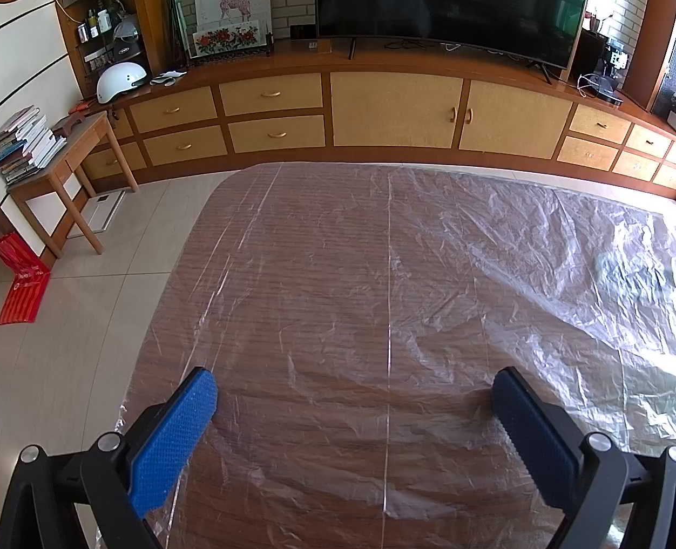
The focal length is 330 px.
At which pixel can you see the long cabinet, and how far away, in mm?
(394, 109), 1251 mm

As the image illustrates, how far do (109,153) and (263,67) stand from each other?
35.59 inches

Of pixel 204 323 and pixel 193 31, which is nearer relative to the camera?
pixel 204 323

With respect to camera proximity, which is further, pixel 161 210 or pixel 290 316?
pixel 161 210

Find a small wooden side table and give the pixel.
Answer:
(71,157)

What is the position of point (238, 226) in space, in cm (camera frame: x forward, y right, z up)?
(16.0, -5.0, 2.4)

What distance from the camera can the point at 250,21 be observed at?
3.759 ft

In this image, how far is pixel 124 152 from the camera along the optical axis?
4.391ft

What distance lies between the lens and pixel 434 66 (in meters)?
1.094

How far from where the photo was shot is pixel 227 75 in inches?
43.99

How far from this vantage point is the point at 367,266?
141 millimetres

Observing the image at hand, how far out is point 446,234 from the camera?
0.497 ft

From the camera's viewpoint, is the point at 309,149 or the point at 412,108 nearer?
the point at 412,108

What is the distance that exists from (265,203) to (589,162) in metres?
1.923

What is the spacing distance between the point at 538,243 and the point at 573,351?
6.1 cm

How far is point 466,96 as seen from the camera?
117.7cm

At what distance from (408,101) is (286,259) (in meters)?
1.325

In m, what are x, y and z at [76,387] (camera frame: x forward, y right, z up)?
(0.834, -0.912, -0.380)

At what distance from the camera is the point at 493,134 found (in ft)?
4.291
